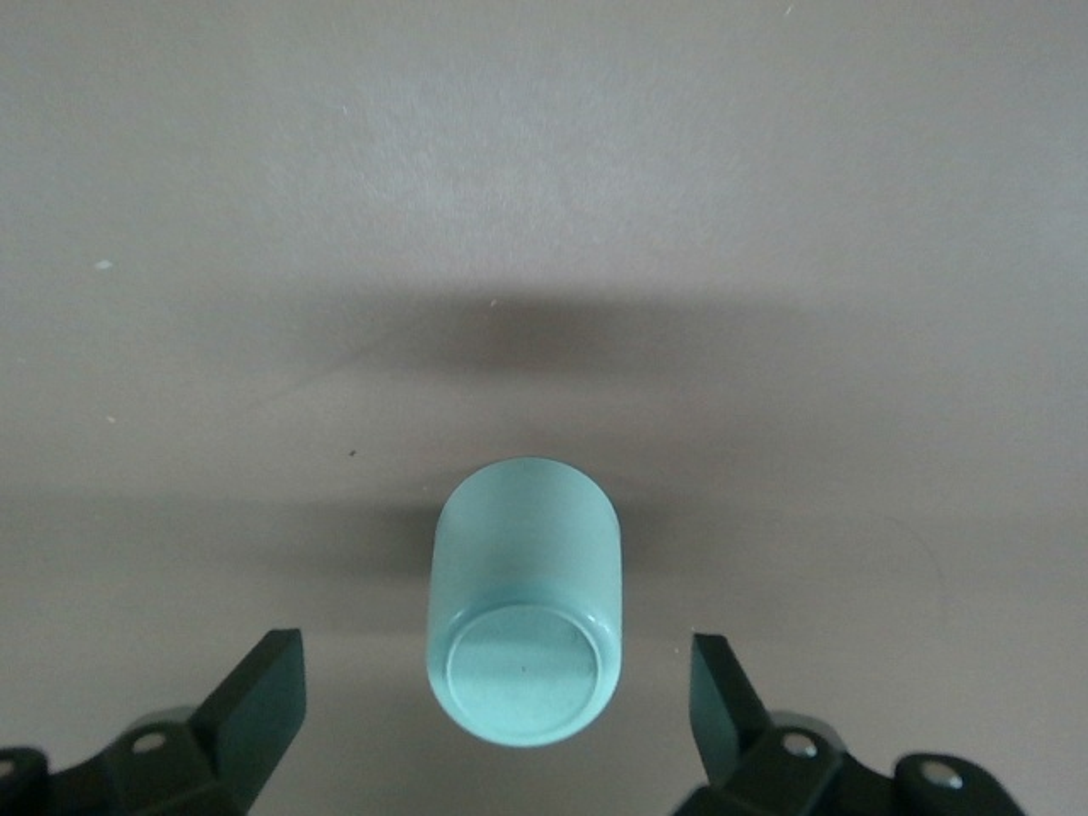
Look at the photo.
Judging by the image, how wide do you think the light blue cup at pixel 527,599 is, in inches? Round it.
2 in

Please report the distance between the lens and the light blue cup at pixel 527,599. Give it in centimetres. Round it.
18 cm

